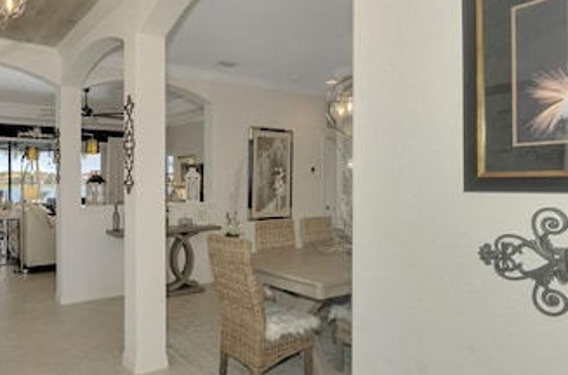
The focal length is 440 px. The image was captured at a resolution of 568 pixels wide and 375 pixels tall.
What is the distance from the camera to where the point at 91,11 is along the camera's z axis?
333cm

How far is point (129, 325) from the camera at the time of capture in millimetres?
2989

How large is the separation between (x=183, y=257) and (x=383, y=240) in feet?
14.9

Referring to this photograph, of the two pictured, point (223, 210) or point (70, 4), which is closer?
point (70, 4)

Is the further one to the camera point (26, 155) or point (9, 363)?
point (26, 155)

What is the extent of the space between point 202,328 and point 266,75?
3351mm

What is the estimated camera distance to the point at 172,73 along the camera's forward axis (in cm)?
529

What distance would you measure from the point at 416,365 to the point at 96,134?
10178mm

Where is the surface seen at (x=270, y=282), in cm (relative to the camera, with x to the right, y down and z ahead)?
(-14, 65, 306)

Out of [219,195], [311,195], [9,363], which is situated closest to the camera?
[9,363]

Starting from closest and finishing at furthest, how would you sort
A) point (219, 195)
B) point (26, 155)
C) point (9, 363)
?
1. point (9, 363)
2. point (219, 195)
3. point (26, 155)

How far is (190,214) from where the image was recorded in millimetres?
5503

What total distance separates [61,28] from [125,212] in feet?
6.52

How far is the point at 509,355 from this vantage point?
126 centimetres

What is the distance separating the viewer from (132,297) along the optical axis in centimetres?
296

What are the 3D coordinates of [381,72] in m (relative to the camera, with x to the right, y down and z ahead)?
(0.28, -0.37, 1.49)

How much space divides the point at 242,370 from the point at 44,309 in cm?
239

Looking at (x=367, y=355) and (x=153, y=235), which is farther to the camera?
(x=153, y=235)

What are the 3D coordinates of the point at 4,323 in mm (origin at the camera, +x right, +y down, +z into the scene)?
(-2648, 1300, 3673)

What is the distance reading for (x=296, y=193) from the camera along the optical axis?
665cm

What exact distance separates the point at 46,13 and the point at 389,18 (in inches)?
122

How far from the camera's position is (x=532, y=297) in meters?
1.23

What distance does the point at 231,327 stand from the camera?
2.94 metres
